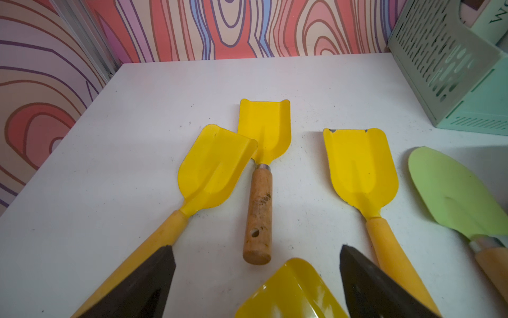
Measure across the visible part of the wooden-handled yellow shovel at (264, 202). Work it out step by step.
True size ~ 18.3 cm
Edges: (264, 101), (264, 264)
Size in the image = 264 - 101 = 163 px
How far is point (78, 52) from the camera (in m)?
0.328
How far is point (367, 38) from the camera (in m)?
0.386
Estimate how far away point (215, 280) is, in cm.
14.4
